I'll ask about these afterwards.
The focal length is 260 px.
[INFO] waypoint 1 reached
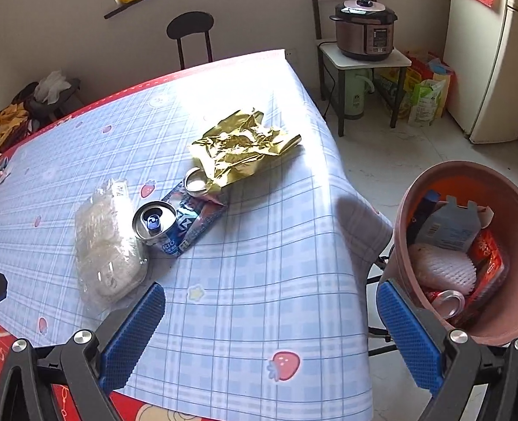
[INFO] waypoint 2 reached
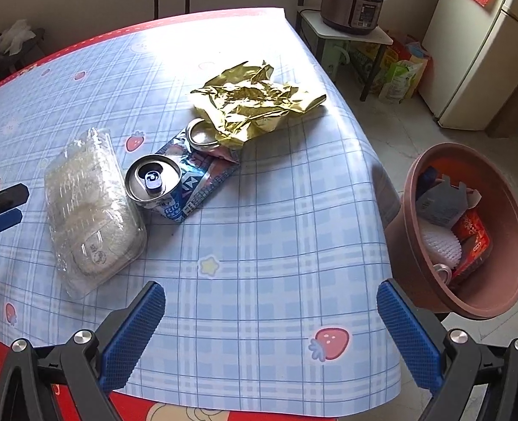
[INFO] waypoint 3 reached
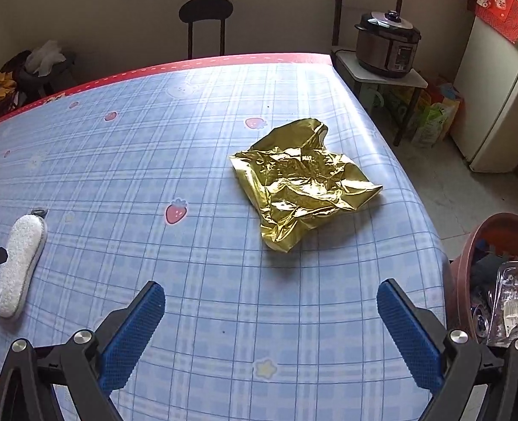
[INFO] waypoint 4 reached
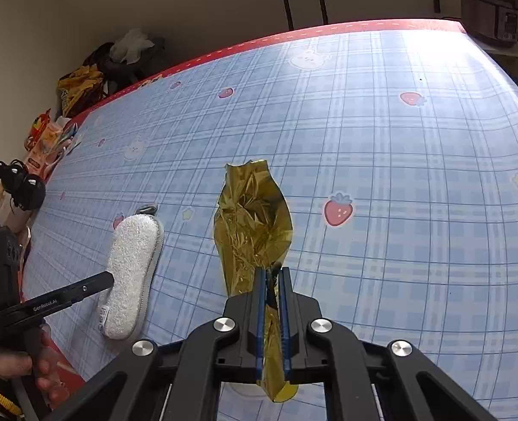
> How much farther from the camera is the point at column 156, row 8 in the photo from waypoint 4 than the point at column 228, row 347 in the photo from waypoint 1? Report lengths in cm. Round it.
76 centimeters.
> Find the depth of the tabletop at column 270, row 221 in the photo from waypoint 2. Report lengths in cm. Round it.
About 23 centimeters.
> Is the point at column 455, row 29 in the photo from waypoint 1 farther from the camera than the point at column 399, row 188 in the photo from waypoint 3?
Yes.
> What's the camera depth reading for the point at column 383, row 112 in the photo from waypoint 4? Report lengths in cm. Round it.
About 24 centimeters.
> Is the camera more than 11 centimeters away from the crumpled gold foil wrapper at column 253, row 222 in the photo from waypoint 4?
Yes.
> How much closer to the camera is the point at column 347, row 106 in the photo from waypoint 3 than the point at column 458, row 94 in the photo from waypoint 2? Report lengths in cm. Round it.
67 centimeters.
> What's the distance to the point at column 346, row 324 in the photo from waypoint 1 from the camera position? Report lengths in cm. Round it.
About 18 centimeters.
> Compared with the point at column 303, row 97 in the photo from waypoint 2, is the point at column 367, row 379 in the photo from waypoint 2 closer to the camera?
Yes.
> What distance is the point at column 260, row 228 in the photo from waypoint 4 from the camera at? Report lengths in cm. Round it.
About 14 centimeters.
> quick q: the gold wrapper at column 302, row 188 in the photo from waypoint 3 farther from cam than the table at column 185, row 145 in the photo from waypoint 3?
No.
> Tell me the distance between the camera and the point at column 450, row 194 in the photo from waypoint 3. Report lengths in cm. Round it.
About 110 centimeters.
